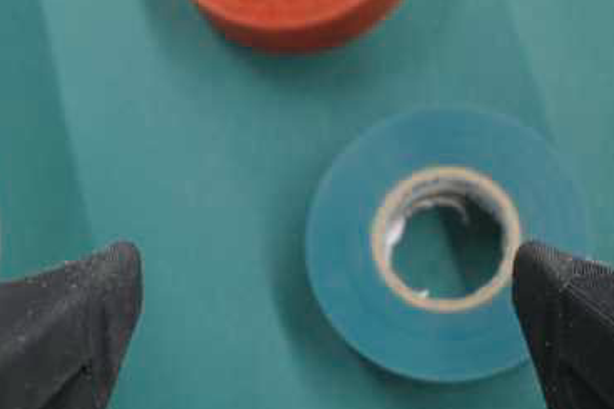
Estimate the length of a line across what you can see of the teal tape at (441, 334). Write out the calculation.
Actual size ≈ 7.1 cm
Opposite edges: (373, 362), (506, 117)
Size in the image = √((506 − 373)² + (362 − 117)²) = 279 px
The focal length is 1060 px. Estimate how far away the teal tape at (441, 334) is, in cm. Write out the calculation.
Depth = focal length × actual size / size in the image = 1060 × 7.1 / 279 = 27.0 cm
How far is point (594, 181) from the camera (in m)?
0.280
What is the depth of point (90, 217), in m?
0.299
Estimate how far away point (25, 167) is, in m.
0.306
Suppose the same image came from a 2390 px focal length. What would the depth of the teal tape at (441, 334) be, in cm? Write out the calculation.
Depth = focal length × actual size / size in the image = 2390 × 7.1 / 279 = 60.8 cm
